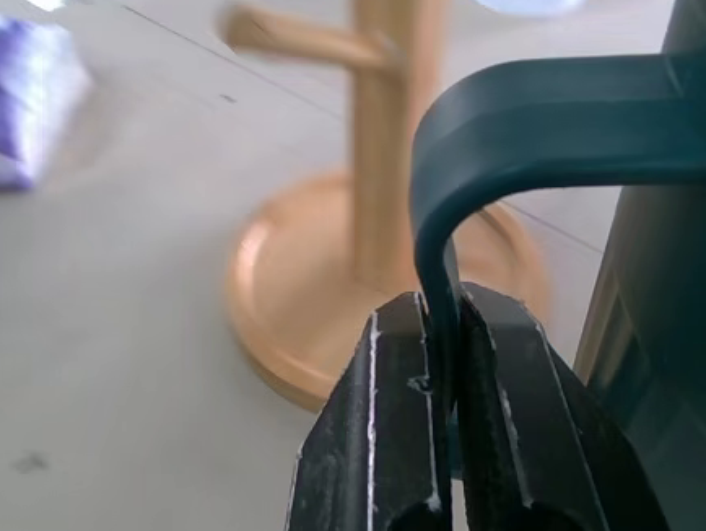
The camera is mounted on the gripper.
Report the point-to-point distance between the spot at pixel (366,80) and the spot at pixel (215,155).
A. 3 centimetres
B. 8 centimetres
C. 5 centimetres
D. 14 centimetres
D
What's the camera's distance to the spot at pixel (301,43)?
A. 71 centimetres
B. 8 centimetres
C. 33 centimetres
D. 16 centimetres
D
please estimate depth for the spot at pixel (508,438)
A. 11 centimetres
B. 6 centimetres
B
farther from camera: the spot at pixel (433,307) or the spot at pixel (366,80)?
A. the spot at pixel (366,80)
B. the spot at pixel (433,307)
A
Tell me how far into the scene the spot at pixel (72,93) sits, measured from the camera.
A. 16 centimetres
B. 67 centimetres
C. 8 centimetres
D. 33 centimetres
D
